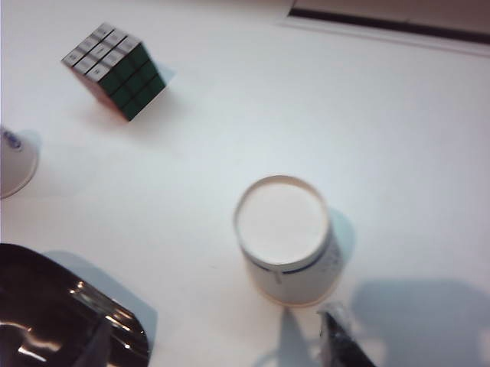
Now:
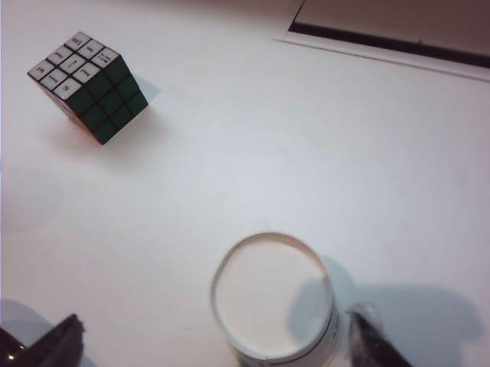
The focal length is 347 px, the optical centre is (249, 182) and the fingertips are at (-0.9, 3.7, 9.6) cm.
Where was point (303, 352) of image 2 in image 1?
[306, 262]
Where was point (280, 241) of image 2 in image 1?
[287, 183]
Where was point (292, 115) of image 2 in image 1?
[294, 89]
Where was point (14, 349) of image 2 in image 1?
[72, 283]
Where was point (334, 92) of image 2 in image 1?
[332, 69]
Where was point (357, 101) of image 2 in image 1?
[353, 75]
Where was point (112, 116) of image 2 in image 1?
[137, 96]
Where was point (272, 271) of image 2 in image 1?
[281, 204]
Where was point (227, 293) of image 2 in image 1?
[247, 222]
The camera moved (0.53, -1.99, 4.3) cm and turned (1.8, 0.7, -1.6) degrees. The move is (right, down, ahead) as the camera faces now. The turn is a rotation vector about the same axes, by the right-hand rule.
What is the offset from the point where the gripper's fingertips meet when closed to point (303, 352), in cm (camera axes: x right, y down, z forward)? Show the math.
Same point in image 1: (306, 262)
Lens distortion: small
With the camera's turn undone = (306, 262) rotated by (-1.8, -0.7, 1.6) degrees = (300, 275)
Parallax in y = 275 − 352 = -77 px
Pixels from centre = 275 − 182 = 93 px
Depth = (focal length × move down − pixels from centre × move ahead) / parallax = (347 × (-1.99) − 93 × 4.3) / (-77) = (-690.53 − 399.9) / (-77) = -1090.43 / (-77) = 14.2 cm
Right of the camera = (x − centre x) × depth / focal length = (303 − 249) × 14.2 / 347 = 2.2 cm
Down from the camera = (y − centre y) × depth / focal length = (352 − 182) × 14.2 / 347 = 7.0 cm
Offset = (right, down, depth) − fingertips = (2.2, 7.0, 14.2) − (-0.9, 3.7, 9.6) = (3.1, 3.3, 4.6) cm
Would closing now pinch that exact spot? no
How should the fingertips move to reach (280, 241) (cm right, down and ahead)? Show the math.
Same point in image 1: (287, 183)
Lens distortion: small
With the camera's turn undone = (287, 183) rotated by (-1.8, -0.7, 1.6) degrees = (283, 195)
Parallax in y = 195 − 241 = -46 px
Pixels from centre = 195 − 182 = 13 px
Depth = (focal length × move down − pixels from centre × move ahead) / parallax = (347 × (-1.99) − 13 × 4.3) / (-46) = (-690.53 − 55.9) / (-46) = -746.43 / (-46) = 16.2 cm
Right of the camera = (x − centre x) × depth / focal length = (280 − 249) × 16.2 / 347 = 1.4 cm
Down from the camera = (y − centre y) × depth / focal length = (241 − 182) × 16.2 / 347 = 2.8 cm
Offset = (right, down, depth) − fingertips = (1.4, 2.8, 16.2) − (-0.9, 3.7, 9.6) = (2.3, -0.9, 6.6) cm
Would closing now pinch that exact spot? no
